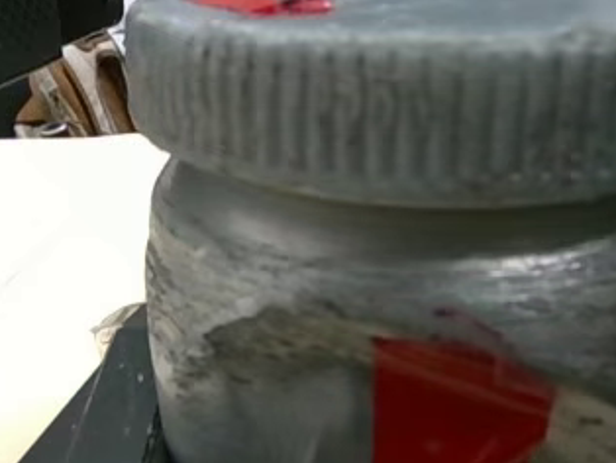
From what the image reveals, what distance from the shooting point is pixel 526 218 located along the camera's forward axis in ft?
0.18

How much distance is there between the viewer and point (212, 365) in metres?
0.06

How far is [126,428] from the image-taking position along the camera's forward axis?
0.219 ft

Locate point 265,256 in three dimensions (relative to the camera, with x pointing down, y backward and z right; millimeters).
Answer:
(2, -56, -3)

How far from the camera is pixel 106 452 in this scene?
0.07 m

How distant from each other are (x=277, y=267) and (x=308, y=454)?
0.01 meters

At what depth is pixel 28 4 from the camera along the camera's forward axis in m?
0.09

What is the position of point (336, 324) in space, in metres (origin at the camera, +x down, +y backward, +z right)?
(0.007, -0.055, 0.002)

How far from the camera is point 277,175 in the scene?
5.4cm

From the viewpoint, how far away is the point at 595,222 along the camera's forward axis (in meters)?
0.05

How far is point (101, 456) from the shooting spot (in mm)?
64

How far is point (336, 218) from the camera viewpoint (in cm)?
5.5

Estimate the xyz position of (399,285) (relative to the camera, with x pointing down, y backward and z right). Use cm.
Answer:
(0.4, -5.4, 0.7)
